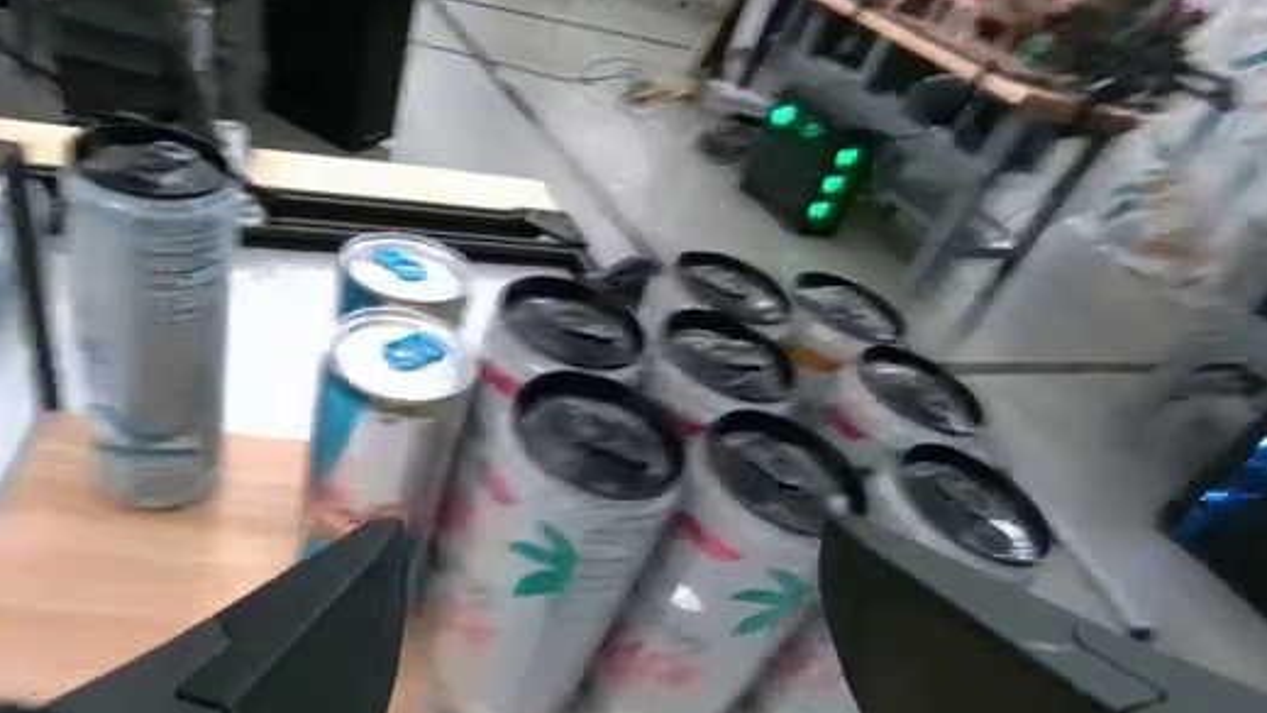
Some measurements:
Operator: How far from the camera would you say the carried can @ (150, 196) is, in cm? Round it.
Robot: ~26 cm
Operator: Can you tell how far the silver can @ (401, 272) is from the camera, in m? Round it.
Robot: ~0.31 m
